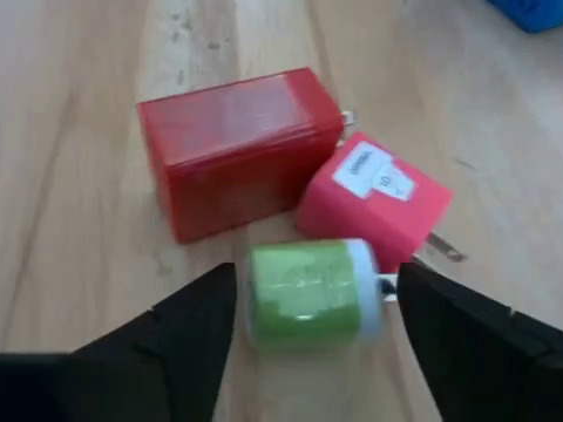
If you measured straight from the green charger at [311, 292] to pixel [148, 242] with a ruler, what would you get in m?
0.062
Based on this photo, what's the distance between pixel [100, 73] and pixel [258, 272] in m?
0.124
What distance separates pixel [264, 72] from pixel [551, 213] in m?
0.147
Depth estimate for pixel [258, 272], please. (Unit: m)
0.099
distance pixel [350, 209] and pixel [507, 86]
(Unit: m)
0.164
How far does the green charger at [311, 292] lie from the point of view of this shot in m?
0.097
Is pixel [264, 72] farther from the camera than pixel [148, 242], or is it the other way around?
pixel [264, 72]
